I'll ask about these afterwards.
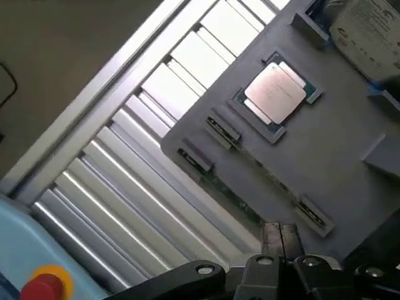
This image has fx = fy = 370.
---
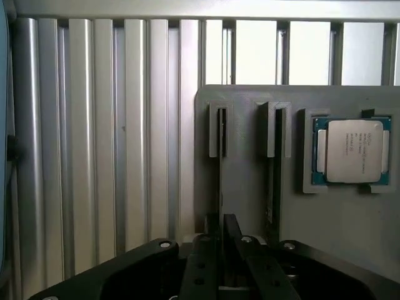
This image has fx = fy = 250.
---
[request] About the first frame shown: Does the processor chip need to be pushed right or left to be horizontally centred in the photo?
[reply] left
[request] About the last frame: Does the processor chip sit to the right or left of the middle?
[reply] right
